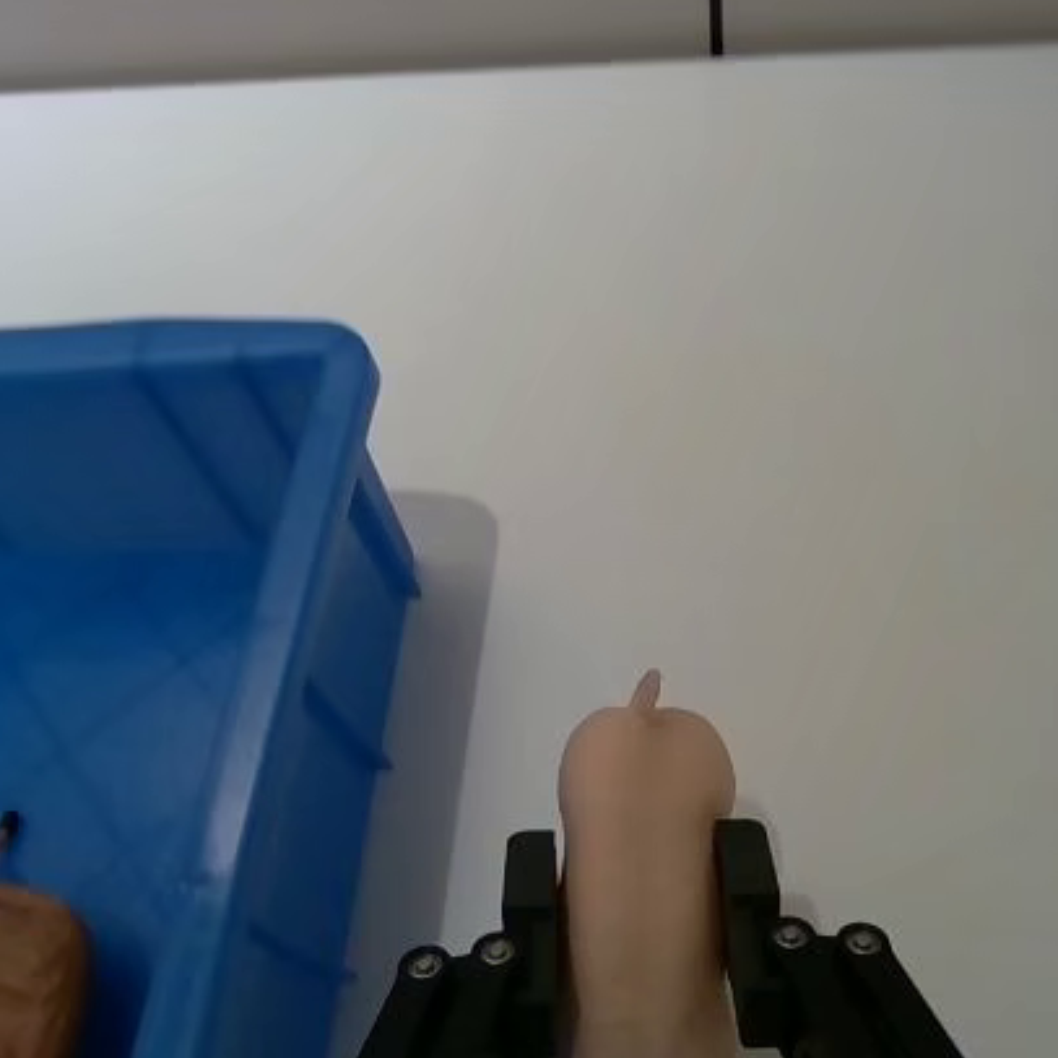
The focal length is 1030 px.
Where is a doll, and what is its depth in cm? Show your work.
Location: (648, 848)
Opposite edges: (566, 873), (714, 870)
Span in pixels = √((714 - 566)² + (873 - 870)²) = 148 px
Real span ≈ 2.3 cm
Depth = focal length · real span / span in pixels = 1030 · 2.3 / 148 = 16.0 cm
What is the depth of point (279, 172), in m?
0.37
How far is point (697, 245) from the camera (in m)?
0.33
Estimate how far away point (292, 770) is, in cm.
18.9
